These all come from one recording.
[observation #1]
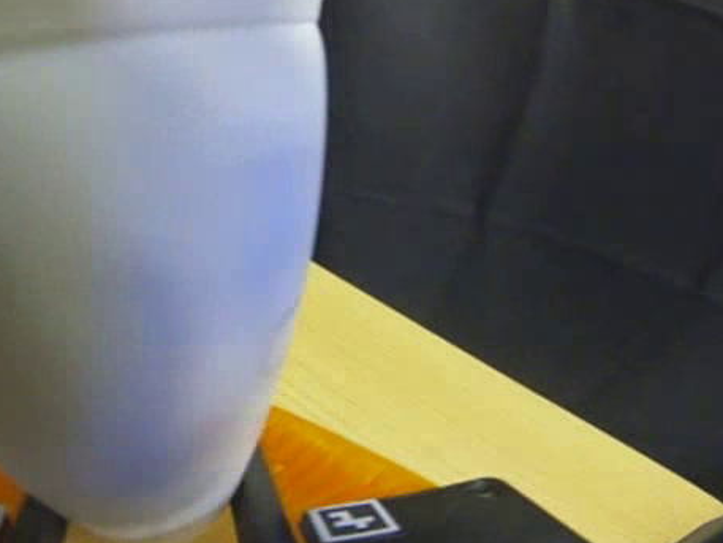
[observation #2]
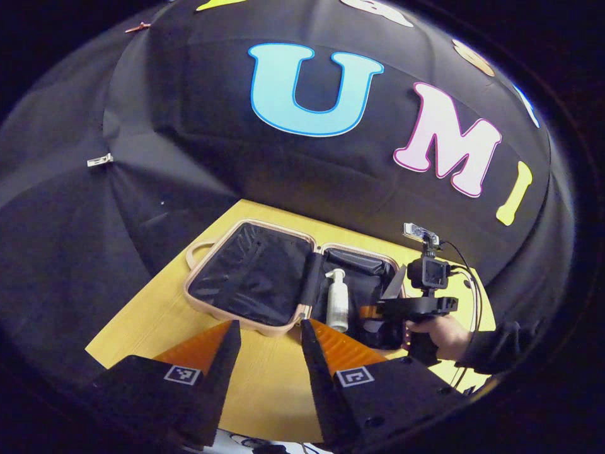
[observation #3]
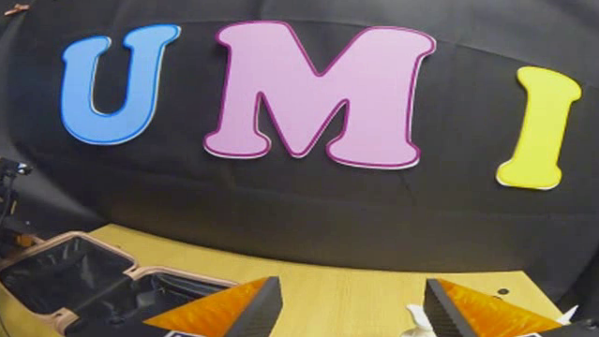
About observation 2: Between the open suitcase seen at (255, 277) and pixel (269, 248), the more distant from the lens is pixel (269, 248).
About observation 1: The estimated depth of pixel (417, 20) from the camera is 52.2 centimeters.
